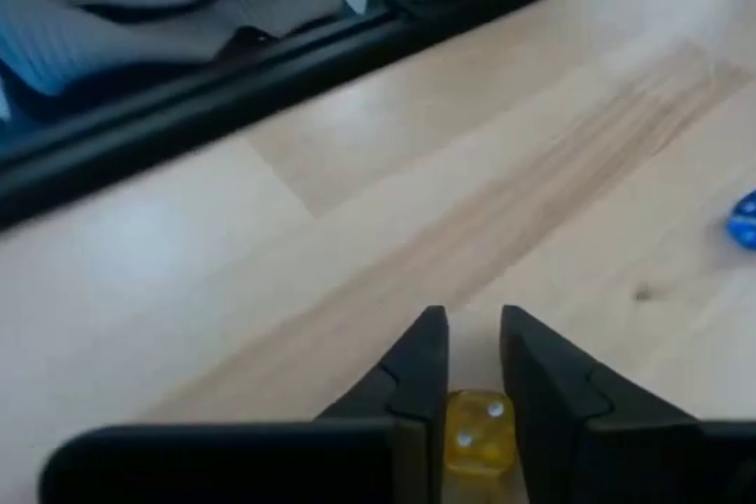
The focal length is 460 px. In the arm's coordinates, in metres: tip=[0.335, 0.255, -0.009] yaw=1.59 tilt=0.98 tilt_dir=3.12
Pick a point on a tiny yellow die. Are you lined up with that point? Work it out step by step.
Tiny yellow die: pixel (475, 423)
Going straight down, the gripper lands at: (476, 335)
Error right in the image ≈ -0.002 m
Error up in the image ≈ -0.024 m
Image right, in the arm's axes = (cos(yaw), sin(yaw)) = (cos(1.59), sin(1.59)) = (-0.019, 1.000)
Image up, in the arm's axes = (-sin(yaw), cos(yaw)) = (-1.000, -0.019)
Move = error right * image right + error up * image up = -0.002 * (-0.019, 1.000) + (-0.024) * (-1.000, -0.019) = (0.024, -0.002) m
New position = tip + move = (0.335, 0.255) + (0.024, -0.002) = (0.359, 0.253) m
Length of the move = sqrt(0.024^2 + (-0.002)^2) = 0.024 m
Lined up (within 0.02 m)? 0.024 >= 0.02, so no
